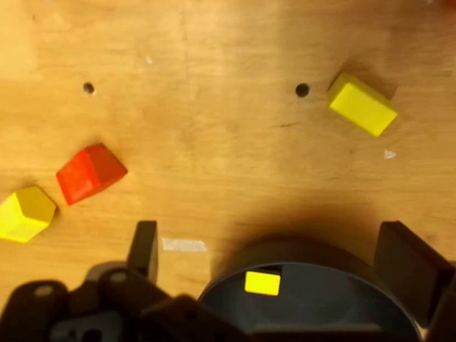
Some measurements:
How far away does the yellow block at pixel (x=23, y=214) sit from the point where this was shot? A rough figure will do. Tell me briefly.
In this image, the depth of the yellow block at pixel (x=23, y=214) is roughly 35 cm.
How far away does the red block at pixel (x=90, y=173) sit from the point where this was shot? A rough figure will do. Tell me briefly.
In this image, the depth of the red block at pixel (x=90, y=173) is roughly 31 cm.
Ignore everything else; how wide is the yellow block at pixel (x=23, y=214)? A rough figure will do. Tell me briefly.
The width of the yellow block at pixel (x=23, y=214) is 5 cm.
